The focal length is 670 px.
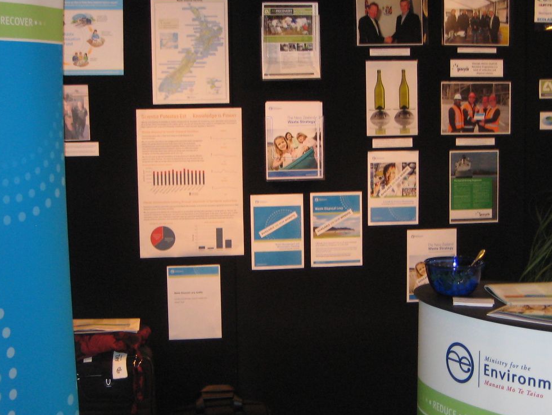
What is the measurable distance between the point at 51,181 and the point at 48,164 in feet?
0.20

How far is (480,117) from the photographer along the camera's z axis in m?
3.42

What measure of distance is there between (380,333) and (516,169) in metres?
1.11

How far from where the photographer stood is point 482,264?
2090mm

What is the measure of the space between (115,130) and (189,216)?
0.55 m

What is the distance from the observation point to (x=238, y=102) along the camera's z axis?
3.32 metres

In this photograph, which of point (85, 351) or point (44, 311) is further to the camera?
point (85, 351)

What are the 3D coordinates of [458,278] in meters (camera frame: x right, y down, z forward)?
(0.56, 0.22, 2.02)

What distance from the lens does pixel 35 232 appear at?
222 centimetres

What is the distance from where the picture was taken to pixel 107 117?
328 centimetres

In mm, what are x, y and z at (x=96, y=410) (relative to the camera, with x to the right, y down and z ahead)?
(-818, 928, 3069)

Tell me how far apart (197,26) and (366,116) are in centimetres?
94

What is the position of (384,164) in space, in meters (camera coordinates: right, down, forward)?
(0.55, -0.22, 3.39)

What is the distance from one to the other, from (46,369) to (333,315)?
5.17ft

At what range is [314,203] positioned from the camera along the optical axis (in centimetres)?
336

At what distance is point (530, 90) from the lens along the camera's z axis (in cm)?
346

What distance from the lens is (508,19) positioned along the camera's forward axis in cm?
340

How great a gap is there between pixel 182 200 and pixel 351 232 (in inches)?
34.0

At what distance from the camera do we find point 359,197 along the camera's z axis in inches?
133
